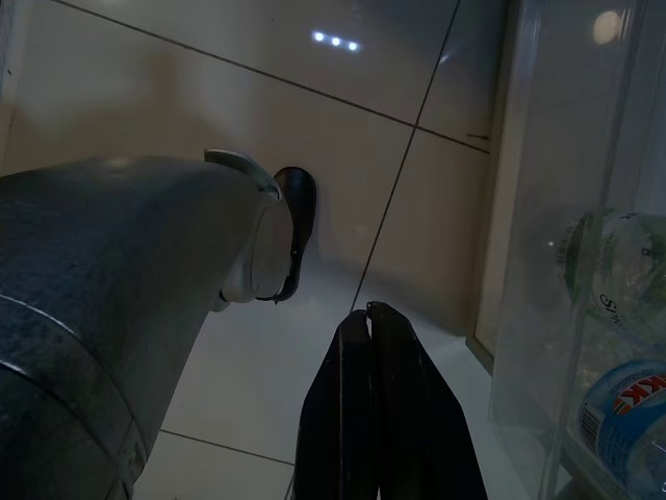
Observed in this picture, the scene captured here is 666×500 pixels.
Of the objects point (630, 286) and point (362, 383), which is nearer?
point (362, 383)

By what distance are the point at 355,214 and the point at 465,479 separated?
589mm

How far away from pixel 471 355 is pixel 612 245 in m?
0.514

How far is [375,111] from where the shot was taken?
61.7 centimetres

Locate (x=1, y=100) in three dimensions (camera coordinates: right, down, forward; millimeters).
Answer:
(-474, -207, 600)

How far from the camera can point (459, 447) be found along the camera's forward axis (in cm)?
6.6

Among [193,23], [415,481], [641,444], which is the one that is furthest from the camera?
[193,23]

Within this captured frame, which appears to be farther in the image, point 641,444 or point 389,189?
point 389,189

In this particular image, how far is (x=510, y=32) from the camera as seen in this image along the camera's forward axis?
1.870ft

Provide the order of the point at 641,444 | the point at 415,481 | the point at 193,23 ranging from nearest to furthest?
the point at 415,481 → the point at 641,444 → the point at 193,23

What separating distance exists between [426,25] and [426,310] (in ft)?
1.401

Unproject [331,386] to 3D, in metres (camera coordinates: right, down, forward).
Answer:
(0.000, 0.026, 0.077)

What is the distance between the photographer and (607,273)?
0.730ft

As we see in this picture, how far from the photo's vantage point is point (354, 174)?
634 mm

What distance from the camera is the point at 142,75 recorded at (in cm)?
60.3

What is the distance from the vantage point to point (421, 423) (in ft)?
0.222

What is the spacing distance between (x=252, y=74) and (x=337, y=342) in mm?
593

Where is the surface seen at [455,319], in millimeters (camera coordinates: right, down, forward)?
(199, 120, 681)

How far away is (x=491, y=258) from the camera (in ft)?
1.989

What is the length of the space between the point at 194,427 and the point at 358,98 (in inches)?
23.21

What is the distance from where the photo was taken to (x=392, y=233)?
65.3 centimetres

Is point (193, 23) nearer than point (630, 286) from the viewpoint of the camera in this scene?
No
